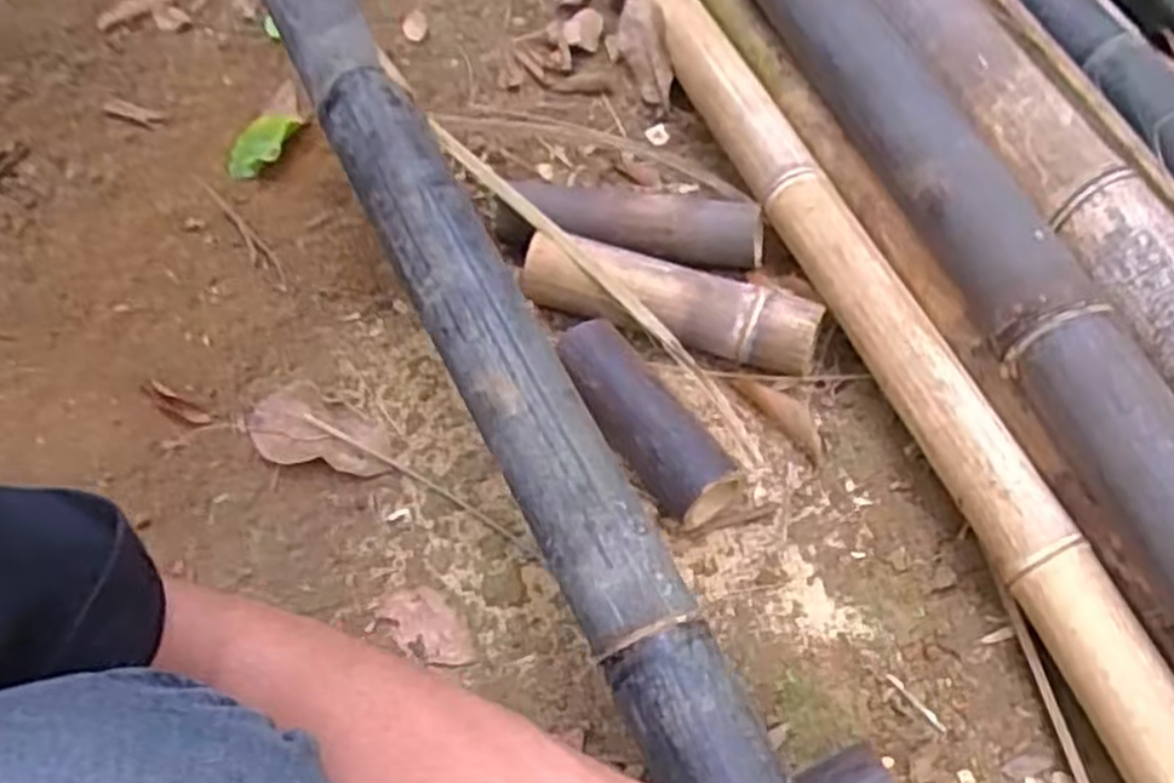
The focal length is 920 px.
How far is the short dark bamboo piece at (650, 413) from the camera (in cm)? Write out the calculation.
Edges: (577, 323), (719, 517)
Actual size ≈ 19.0 cm
Size in the image = √((719 - 577)² + (517 - 323)²) = 240 px
Distance = focal length · actual size / size in the image = 920 · 19.0 / 240 = 72.8 cm
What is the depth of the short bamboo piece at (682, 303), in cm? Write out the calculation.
Edges: (521, 266), (819, 345)
Actual size ≈ 26.2 cm
Size in the image = √((819 - 521)² + (345 - 266)²) = 308 px
Distance = focal length · actual size / size in the image = 920 · 26.2 / 308 = 78.3 cm
